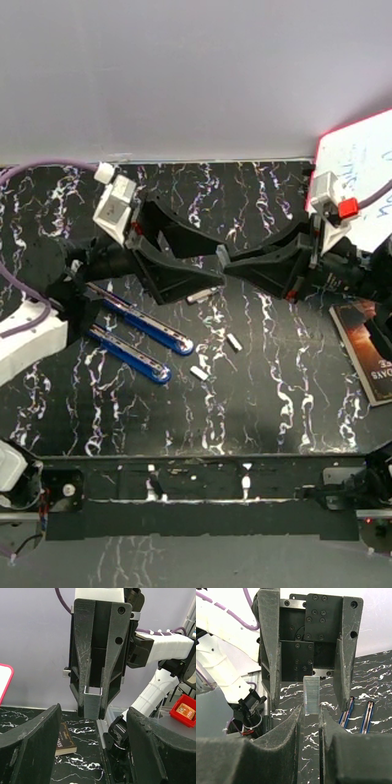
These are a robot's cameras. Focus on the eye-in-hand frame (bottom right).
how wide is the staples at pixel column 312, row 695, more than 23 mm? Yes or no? no
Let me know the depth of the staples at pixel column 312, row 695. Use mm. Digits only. 144
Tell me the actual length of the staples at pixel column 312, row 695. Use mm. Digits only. 32
